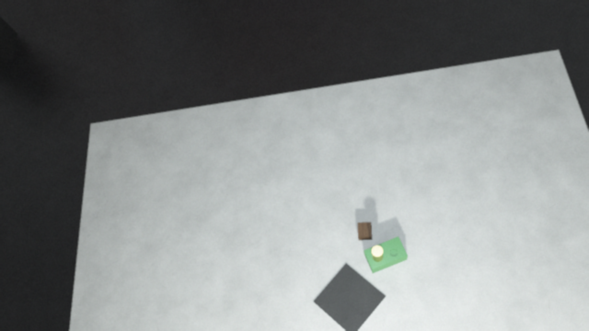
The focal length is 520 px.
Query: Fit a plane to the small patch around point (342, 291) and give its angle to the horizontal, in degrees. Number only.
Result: 0
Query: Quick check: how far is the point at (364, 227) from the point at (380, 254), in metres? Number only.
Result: 0.095
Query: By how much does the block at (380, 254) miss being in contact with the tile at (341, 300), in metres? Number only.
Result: 0.018
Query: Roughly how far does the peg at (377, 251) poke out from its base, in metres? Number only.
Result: 0.043
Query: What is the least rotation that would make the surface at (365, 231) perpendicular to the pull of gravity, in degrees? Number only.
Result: 0
